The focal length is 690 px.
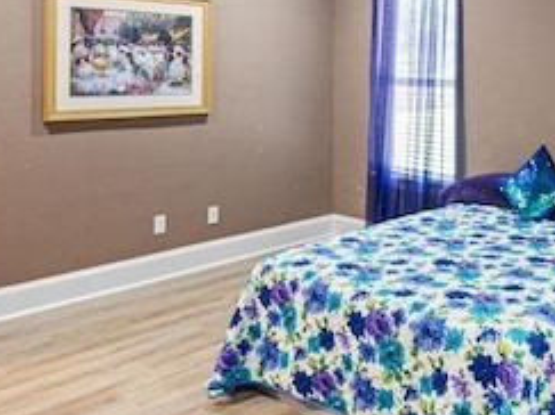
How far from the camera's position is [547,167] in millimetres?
4016

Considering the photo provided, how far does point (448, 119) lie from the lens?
491cm

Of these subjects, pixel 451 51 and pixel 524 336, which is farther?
pixel 451 51

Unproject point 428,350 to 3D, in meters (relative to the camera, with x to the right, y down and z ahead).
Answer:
(0.54, 0.51, 2.47)

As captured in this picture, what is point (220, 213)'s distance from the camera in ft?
17.6

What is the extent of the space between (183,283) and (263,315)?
190 cm

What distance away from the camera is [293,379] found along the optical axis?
3.09 metres

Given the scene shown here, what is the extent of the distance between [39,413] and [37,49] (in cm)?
215

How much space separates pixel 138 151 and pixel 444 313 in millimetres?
2946

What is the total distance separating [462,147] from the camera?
16.0 ft

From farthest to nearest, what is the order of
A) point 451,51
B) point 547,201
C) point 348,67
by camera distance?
point 348,67
point 451,51
point 547,201

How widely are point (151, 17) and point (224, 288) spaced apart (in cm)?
187

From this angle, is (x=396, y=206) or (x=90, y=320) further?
(x=396, y=206)

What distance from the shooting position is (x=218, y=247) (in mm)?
5371

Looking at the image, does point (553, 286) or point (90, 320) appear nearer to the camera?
point (553, 286)

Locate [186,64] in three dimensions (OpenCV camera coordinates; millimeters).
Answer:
(-605, -1005, 4984)

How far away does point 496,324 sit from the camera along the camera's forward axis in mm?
2350

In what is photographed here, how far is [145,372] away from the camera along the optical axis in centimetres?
369

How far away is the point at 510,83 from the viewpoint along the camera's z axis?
4.50 metres

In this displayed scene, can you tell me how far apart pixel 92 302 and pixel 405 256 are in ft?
7.66

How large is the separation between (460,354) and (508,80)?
273 centimetres

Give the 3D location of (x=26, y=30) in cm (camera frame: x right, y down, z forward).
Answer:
(-142, -106, 439)

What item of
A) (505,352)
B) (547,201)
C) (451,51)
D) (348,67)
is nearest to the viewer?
(505,352)
